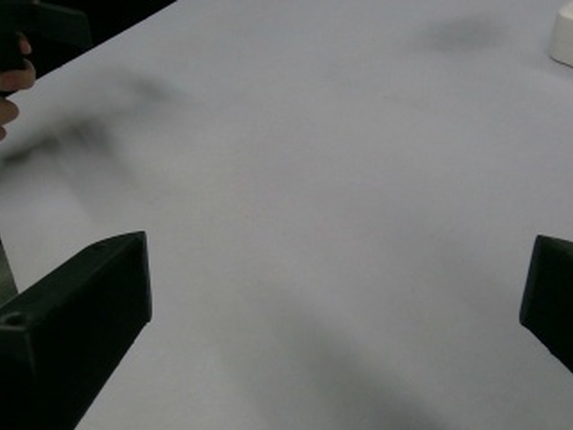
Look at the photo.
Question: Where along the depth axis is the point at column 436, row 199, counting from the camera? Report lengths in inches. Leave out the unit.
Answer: 7.7

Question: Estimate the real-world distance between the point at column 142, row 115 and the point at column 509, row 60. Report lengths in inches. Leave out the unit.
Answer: 11.5

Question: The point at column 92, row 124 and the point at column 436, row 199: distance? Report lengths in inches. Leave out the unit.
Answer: 12.5

